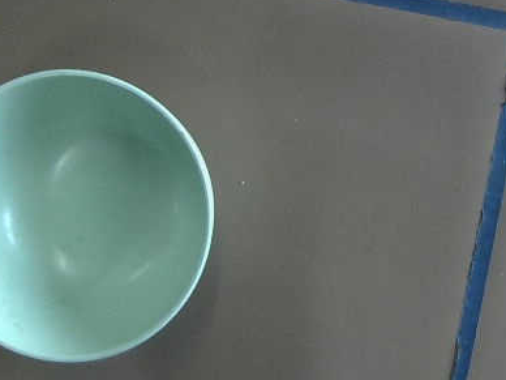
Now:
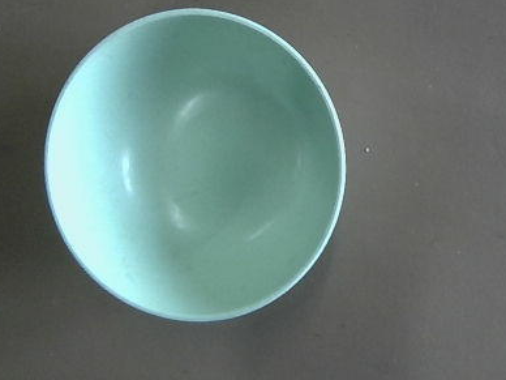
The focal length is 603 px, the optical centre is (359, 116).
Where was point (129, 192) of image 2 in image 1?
[13, 245]
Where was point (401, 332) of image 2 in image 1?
[287, 347]
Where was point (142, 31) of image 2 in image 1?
[11, 94]
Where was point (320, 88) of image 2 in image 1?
[183, 133]
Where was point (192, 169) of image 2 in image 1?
[75, 216]
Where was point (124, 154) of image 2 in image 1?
[5, 209]
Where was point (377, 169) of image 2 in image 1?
[254, 199]
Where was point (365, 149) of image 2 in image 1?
[241, 182]
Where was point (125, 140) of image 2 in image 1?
[6, 195]
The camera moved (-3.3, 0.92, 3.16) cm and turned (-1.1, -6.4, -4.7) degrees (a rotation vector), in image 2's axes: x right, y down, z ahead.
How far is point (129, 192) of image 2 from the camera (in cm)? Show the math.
Same point in image 1: (13, 245)
Lens distortion: small
Without the rotation = (13, 245) rotated by (1.1, 6.4, 4.7) degrees = (90, 202)
Shift in x = 90 − 129 = -39 px
Pixels from centre = 90 − 359 = -269 px
Depth = (focal length × move right − pixels from centre × move ahead) / shift = (603 × (-3.3) − (-269) × 3.16) / (-39) = (-1989.9 − (-850.04)) / (-39) = -1139.86 / (-39) = 29.2 cm
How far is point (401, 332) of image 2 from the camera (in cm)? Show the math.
Same point in image 1: (287, 347)
Lens distortion: small
Without the rotation = (287, 347) rotated by (1.1, 6.4, 4.7) degrees = (337, 328)
Shift in x = 337 − 401 = -64 px
Pixels from centre = 337 − 359 = -22 px
Depth = (focal length × move right − pixels from centre × move ahead) / shift = (603 × (-3.3) − (-22) × 3.16) / (-64) = (-1989.9 − (-69.52)) / (-64) = -1920.38 / (-64) = 30.0 cm
